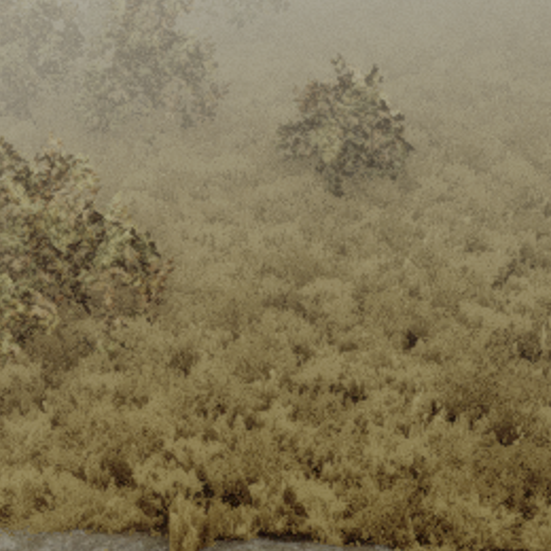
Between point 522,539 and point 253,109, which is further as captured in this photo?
point 253,109

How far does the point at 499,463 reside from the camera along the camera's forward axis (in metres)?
6.56

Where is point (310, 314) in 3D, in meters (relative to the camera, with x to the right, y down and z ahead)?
(0.37, 0.55, 9.19)

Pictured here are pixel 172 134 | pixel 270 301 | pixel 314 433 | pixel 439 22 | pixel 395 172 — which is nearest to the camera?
pixel 314 433

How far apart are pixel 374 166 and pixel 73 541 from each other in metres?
9.30

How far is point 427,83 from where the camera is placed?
1730 centimetres

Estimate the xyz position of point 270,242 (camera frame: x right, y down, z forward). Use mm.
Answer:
(-178, -462, 10880)

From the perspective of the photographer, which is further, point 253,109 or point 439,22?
point 439,22

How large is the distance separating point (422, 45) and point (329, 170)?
10204 millimetres

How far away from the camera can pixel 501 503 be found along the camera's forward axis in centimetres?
634

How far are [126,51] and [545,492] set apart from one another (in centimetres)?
1177

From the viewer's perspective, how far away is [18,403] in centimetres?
739

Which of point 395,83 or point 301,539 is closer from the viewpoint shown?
point 301,539

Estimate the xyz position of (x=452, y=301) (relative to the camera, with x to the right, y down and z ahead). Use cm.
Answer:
(197, 37, 871)

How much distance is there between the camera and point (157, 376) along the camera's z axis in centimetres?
715

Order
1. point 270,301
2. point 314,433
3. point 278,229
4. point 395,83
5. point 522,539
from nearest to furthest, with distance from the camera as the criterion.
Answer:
point 522,539, point 314,433, point 270,301, point 278,229, point 395,83

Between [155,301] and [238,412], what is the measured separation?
78.8 inches

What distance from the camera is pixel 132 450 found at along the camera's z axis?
6.46m

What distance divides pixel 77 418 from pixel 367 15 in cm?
2280

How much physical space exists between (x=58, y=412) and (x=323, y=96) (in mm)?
6840

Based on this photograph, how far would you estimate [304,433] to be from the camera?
6733 mm

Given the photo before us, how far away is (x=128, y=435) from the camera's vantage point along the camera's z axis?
21.1ft

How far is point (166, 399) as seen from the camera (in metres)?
6.87
